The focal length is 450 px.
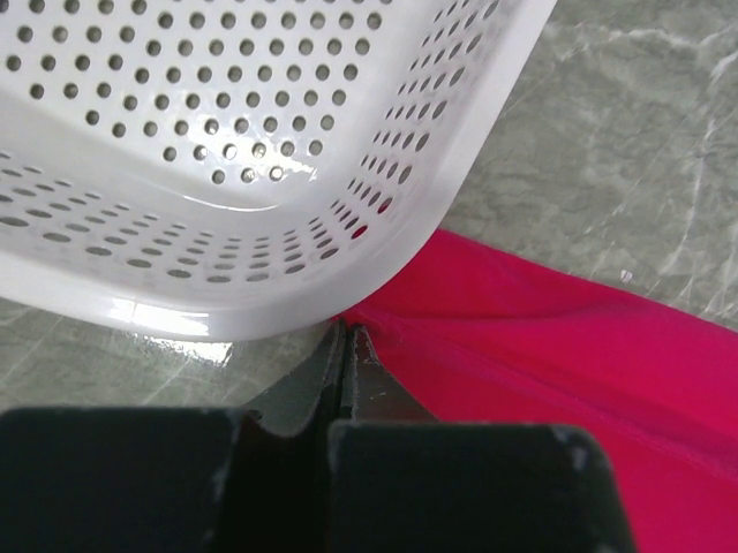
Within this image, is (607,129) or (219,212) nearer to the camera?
(219,212)

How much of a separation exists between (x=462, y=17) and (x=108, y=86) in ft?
0.460

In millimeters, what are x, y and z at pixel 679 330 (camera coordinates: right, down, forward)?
(171, 28, 245)

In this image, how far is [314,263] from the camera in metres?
0.139

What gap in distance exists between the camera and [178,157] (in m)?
0.187

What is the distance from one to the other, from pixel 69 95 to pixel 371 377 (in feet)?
0.570

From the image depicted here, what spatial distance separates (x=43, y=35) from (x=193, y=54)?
5.5cm

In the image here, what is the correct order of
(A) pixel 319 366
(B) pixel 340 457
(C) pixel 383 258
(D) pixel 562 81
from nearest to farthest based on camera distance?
(B) pixel 340 457 < (A) pixel 319 366 < (C) pixel 383 258 < (D) pixel 562 81

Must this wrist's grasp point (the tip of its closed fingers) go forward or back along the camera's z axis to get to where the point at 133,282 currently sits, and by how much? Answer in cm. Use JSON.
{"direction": "back", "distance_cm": 3.1}

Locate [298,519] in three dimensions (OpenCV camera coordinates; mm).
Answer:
(-9, 32, 60)

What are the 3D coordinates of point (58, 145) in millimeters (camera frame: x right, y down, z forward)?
(-122, -53, 176)

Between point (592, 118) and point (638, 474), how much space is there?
0.200 meters

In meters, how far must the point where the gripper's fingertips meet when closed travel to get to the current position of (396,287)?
0.068

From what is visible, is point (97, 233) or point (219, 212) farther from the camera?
point (219, 212)

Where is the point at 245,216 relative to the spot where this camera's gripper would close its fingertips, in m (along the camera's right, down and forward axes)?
(-0.046, -0.045, 0.043)

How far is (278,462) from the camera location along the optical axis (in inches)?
1.83

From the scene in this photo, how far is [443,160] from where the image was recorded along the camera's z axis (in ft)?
0.414

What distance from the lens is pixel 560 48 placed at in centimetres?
21.6

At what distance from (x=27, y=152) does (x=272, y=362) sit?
0.130 meters

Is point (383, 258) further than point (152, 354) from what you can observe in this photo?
No

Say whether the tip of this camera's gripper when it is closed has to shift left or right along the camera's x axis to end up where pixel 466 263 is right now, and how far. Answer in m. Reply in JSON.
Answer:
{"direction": "right", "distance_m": 0.054}

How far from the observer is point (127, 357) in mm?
203

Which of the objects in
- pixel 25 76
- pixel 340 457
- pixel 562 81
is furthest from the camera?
pixel 562 81

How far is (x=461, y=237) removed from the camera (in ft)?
0.722

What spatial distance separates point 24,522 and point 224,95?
188 mm

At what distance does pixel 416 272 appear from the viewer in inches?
8.44

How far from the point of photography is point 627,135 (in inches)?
9.04
